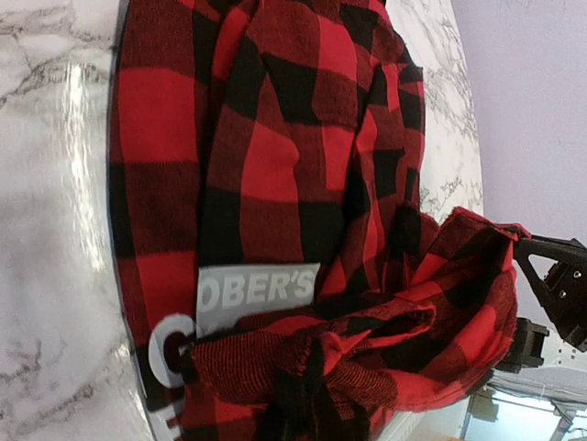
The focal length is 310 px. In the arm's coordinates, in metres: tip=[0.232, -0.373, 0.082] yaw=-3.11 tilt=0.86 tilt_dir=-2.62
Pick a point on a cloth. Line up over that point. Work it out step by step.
Cloth: pixel (268, 129)
Spot straight below the gripper: (262, 366)
Gap right in the image ≈ 0.032 m
Gap up in the image ≈ 0.097 m
Image right, in the arm's axes = (cos(yaw), sin(yaw)) = (cos(-3.11), sin(-3.11)) = (-1.000, -0.032)
Image up, in the arm's axes = (-sin(yaw), cos(yaw)) = (0.032, -1.000)
Move = gap right · image right + gap up · image up = 0.032 · (-1.000, -0.032) + 0.097 · (0.032, -1.000) = (-0.029, -0.098) m
Target = tip + move = (0.232, -0.373) + (-0.029, -0.098) = (0.203, -0.471) m
Distance to move = √((-0.029)² + (-0.098)²) = 0.102 m
Lined up before the move (within 0.02 m)? 0.102 ≥ 0.02, so no
